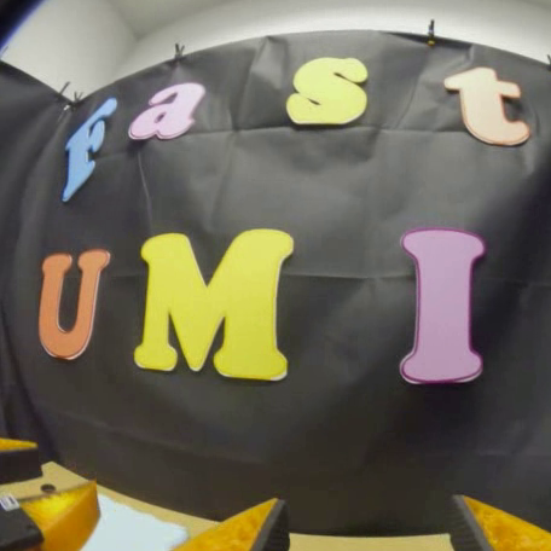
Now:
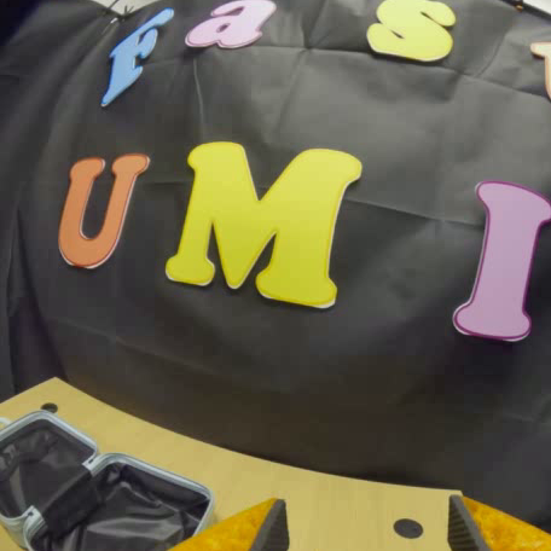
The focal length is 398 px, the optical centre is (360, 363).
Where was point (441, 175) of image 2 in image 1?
[369, 235]
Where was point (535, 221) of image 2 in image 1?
[467, 260]
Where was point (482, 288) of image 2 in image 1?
[424, 336]
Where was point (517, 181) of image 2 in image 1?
[444, 224]
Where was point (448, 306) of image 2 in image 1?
[394, 359]
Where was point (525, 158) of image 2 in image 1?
[450, 199]
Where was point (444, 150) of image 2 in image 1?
[369, 209]
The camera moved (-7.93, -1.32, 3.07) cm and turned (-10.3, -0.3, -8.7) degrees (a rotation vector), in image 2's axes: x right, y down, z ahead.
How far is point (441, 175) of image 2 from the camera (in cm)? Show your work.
Same point in image 1: (369, 235)
Lens distortion: too large to triangulate
Estimated depth ≈ 67.3 cm
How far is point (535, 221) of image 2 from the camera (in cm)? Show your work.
Same point in image 1: (467, 260)
Lens distortion: too large to triangulate
Estimated depth ≈ 67.8 cm
